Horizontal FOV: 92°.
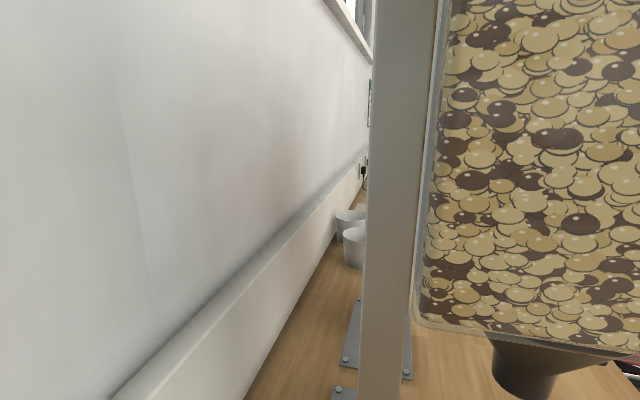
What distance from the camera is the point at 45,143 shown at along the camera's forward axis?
0.689ft

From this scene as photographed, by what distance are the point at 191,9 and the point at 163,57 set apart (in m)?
0.078

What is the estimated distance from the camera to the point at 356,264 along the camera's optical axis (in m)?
0.831

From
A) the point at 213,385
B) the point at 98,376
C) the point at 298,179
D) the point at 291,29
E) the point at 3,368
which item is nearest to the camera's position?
the point at 3,368

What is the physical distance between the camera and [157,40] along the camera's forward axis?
297 millimetres

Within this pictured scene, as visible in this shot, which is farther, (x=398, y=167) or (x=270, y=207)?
(x=270, y=207)

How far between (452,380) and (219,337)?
37.5 cm

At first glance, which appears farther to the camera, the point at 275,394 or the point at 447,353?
the point at 447,353

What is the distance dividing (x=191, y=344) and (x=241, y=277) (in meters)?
0.141

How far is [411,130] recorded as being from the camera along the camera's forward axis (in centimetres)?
21.9

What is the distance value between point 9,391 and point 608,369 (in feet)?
2.532

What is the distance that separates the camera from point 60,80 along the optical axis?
21.6cm

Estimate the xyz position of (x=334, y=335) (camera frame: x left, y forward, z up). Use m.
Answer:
(-0.028, 0.590, -0.261)

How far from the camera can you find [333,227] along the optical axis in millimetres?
1038

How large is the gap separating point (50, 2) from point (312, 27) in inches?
25.93

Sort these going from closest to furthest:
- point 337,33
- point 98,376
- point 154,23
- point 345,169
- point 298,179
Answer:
point 98,376 → point 154,23 → point 298,179 → point 337,33 → point 345,169

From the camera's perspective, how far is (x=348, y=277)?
79.5cm

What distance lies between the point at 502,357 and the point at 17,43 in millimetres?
434

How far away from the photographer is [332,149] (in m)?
1.105

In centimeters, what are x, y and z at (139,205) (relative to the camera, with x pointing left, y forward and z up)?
(17.1, 29.1, -0.5)

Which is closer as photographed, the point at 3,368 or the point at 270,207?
the point at 3,368

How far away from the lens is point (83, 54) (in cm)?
23.0

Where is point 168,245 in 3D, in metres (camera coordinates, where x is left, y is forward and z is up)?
(0.164, 0.333, -0.049)
